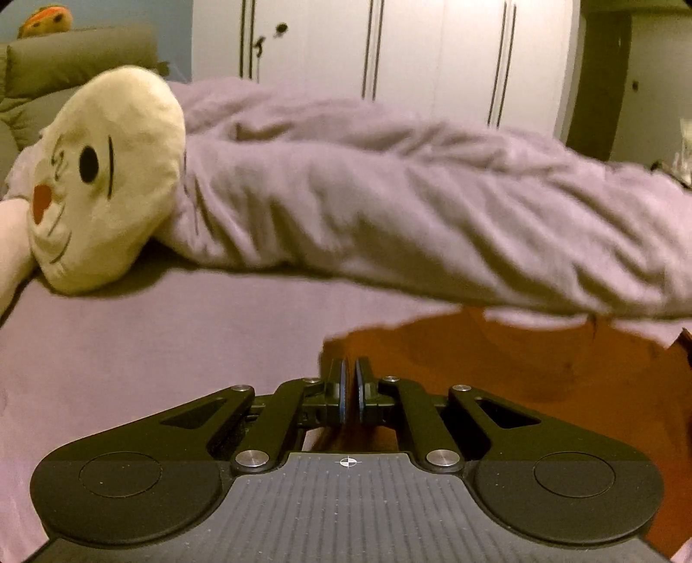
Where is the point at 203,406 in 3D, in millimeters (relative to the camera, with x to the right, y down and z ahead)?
(-41, 34, 81)

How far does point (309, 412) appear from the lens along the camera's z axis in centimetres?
9.9

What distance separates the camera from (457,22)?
1377 millimetres

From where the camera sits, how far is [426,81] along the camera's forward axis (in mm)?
1660

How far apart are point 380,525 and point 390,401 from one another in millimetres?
58

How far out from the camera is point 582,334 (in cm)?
30.7

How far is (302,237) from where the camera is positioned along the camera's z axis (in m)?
0.355

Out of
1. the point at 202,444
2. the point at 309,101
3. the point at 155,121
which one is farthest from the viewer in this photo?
the point at 309,101

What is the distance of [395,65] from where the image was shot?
162.4 cm

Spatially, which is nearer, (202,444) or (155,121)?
(202,444)

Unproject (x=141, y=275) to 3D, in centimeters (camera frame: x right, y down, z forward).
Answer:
(-26.2, -1.4, 35.2)

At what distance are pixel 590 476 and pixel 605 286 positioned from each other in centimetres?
40.3

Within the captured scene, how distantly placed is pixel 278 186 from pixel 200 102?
40.7 centimetres

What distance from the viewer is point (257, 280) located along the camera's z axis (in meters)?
0.367

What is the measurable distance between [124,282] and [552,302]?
532mm

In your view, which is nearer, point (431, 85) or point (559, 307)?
point (559, 307)

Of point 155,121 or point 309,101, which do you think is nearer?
point 155,121

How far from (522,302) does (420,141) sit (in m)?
0.284

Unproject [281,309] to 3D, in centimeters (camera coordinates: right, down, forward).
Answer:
(-6.9, 2.3, 33.3)

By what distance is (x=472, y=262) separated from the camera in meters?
0.340

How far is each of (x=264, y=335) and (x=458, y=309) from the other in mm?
201

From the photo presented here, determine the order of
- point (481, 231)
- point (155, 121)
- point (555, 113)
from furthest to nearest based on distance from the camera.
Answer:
point (555, 113) > point (481, 231) > point (155, 121)

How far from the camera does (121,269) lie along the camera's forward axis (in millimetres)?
325
